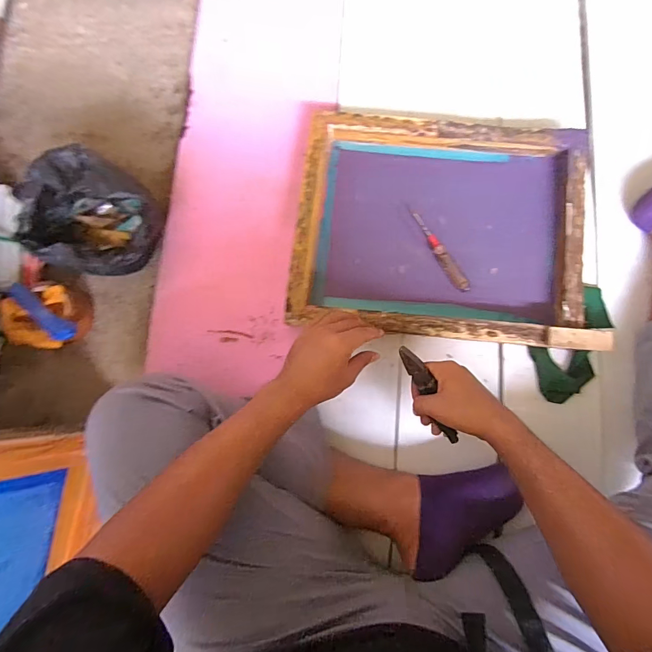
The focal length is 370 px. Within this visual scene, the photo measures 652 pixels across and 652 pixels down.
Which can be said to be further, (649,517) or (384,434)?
(384,434)

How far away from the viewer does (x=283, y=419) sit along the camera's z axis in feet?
1.39

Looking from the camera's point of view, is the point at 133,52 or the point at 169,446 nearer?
the point at 169,446

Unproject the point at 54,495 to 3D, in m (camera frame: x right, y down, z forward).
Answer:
(-0.373, 0.235, 0.575)

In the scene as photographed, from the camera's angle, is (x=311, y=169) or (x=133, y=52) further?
(x=133, y=52)

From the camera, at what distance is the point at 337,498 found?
0.53m

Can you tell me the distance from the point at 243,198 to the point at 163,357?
0.30 meters

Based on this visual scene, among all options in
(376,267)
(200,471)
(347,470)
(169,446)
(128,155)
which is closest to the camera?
(200,471)

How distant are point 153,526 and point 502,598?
14.95 inches

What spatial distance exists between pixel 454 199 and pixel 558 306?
24.0cm

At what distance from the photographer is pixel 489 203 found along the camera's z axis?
0.59 meters

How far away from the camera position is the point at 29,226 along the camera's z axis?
56.9 centimetres

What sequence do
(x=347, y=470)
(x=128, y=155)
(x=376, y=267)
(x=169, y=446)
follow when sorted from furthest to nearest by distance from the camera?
(x=128, y=155)
(x=376, y=267)
(x=347, y=470)
(x=169, y=446)

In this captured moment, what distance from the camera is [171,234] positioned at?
25.27 inches

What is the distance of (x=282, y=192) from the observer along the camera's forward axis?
655 millimetres

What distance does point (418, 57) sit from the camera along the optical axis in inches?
25.43

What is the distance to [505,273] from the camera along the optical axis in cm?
57.6

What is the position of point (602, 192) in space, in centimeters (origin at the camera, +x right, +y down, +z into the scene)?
(46.2, -22.3, 56.5)

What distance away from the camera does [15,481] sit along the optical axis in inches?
21.19

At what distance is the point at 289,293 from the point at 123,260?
0.26 metres

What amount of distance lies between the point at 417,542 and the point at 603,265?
0.51 meters

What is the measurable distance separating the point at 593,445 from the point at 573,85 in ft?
1.99

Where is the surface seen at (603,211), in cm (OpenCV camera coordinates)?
(45.9, -19.0, 56.2)
